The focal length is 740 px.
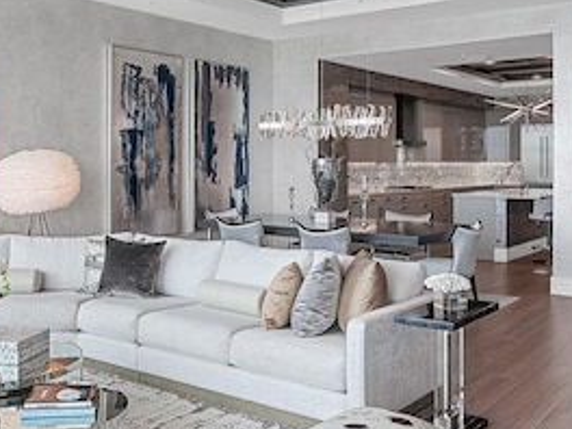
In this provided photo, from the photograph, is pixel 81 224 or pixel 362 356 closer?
pixel 362 356

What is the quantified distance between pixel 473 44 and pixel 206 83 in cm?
306

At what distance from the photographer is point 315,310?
3.95 metres

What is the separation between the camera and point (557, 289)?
7.66 meters

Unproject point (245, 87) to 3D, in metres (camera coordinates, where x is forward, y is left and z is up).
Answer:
(9.16, 0.51, 1.60)

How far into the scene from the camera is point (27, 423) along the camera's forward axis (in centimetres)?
297

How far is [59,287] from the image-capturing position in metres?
5.36

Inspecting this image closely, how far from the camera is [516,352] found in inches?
216

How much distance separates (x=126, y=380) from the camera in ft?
15.2

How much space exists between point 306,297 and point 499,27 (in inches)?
200

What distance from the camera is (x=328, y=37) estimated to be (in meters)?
9.15

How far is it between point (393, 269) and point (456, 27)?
4.81 metres

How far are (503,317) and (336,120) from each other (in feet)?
8.50

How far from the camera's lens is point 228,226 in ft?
21.7

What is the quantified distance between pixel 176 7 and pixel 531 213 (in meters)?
6.24

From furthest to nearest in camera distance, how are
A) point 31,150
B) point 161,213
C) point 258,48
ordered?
point 258,48, point 161,213, point 31,150

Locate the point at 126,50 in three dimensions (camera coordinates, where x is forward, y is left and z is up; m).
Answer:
(7.45, 1.65, 1.69)

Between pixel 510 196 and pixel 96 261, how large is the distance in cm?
680

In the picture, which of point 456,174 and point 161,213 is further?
point 456,174

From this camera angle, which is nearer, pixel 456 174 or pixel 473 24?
pixel 473 24

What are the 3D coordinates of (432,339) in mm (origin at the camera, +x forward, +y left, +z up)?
(4224, -805, -680)

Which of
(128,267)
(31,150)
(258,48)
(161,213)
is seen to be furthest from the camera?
(258,48)

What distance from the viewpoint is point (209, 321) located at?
4290 millimetres
